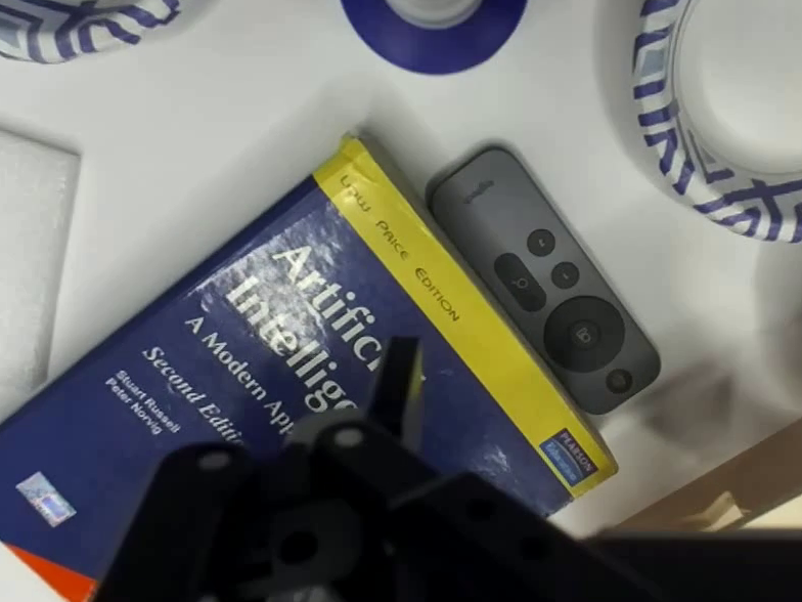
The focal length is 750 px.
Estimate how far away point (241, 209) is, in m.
0.344
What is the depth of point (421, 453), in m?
0.334
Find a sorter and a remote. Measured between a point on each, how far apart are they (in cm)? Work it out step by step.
Sorter: pixel (764, 467), depth ≈ 36.2 cm
Remote: pixel (545, 277), depth ≈ 35.1 cm
Gap across the image ≈ 14.0 cm
Depth gap = 36.2 - 35.1 = 1.1 cm
Distance = sqrt(gap across the image^2 + depth gap^2) = sqrt(14.0^2 + 1.1^2) = 14.0 cm
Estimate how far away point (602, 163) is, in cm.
34.5
